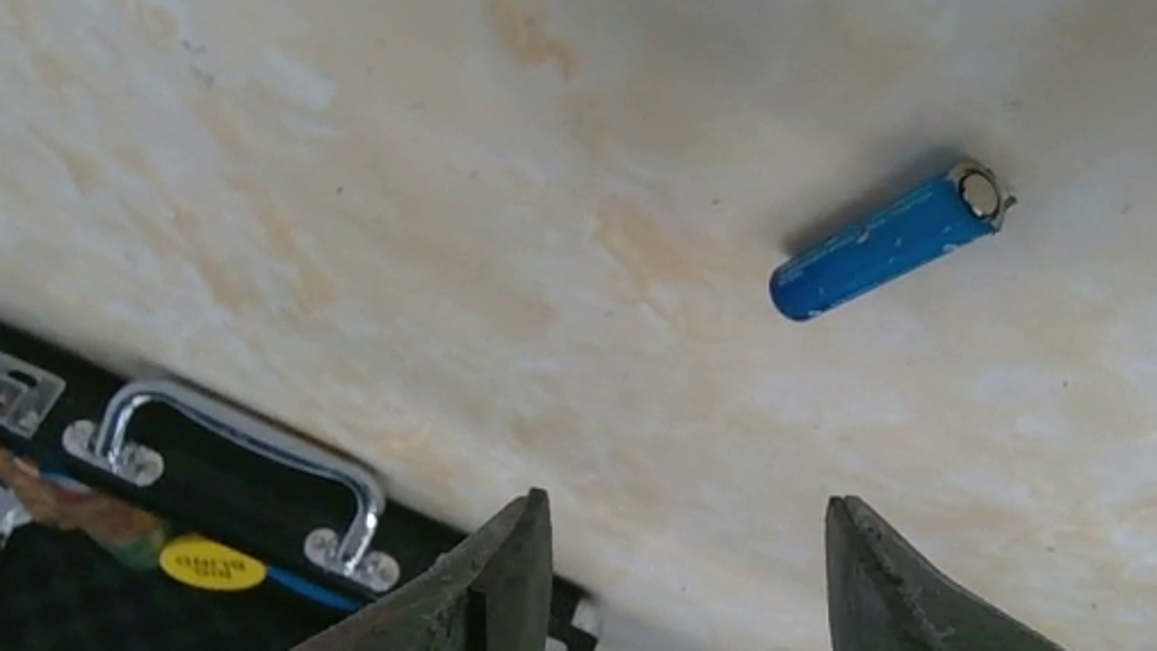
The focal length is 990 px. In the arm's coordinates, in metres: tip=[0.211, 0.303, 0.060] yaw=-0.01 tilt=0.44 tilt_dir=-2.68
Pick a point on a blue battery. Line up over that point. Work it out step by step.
Blue battery: pixel (952, 206)
Spot straight below the gripper: (775, 316)
Offset right in the image ~ 0.021 m
Offset up in the image ~ 0.034 m
Image right, in the arm's axes = (cos(yaw), sin(yaw)) = (cos(-0.01), sin(-0.01)) = (1.000, -0.010)
Image up, in the arm's axes = (-sin(yaw), cos(yaw)) = (0.010, 1.000)
Move = offset right * image right + offset up * image up = 0.021 * (1.000, -0.010) + 0.034 * (0.010, 1.000) = (0.021, 0.034) m
New position = tip + move = (0.211, 0.303) + (0.021, 0.034) = (0.232, 0.337) m
Length of the move = sqrt(0.021**2 + 0.034**2) = 0.040 m
Lined up to begin with (within 0.02 m)? 0.040 >= 0.02, so no
